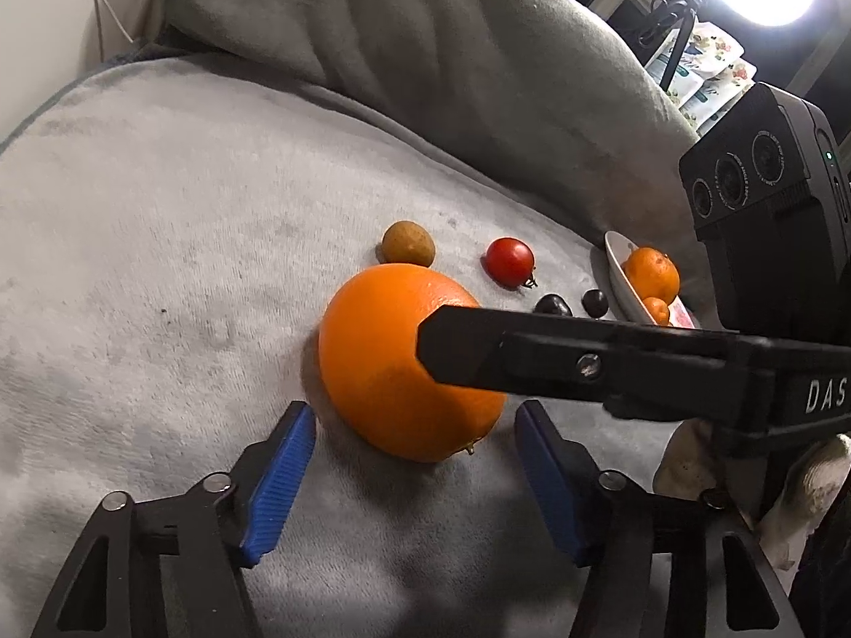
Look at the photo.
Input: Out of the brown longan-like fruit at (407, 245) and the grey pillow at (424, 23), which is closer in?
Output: The brown longan-like fruit is closer to the camera.
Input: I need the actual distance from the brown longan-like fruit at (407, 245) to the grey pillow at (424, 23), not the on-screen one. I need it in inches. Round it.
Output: Best guess: 7 in.
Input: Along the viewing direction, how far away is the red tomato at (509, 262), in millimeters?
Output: It's roughly 239 mm from the lens.
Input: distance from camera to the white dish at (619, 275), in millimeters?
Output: I'd say 322 mm.
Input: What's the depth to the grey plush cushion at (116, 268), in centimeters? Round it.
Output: The camera is 11 cm from the grey plush cushion at (116, 268).
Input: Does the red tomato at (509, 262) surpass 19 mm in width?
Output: Yes.
